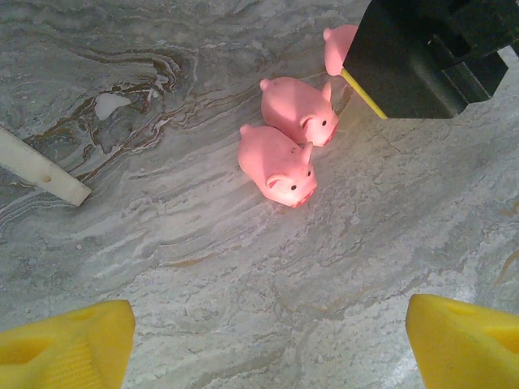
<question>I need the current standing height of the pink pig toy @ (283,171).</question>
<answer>2.6cm.</answer>
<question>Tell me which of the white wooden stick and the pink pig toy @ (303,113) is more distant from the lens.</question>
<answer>The pink pig toy.</answer>
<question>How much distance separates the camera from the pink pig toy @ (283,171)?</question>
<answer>15.8cm.</answer>
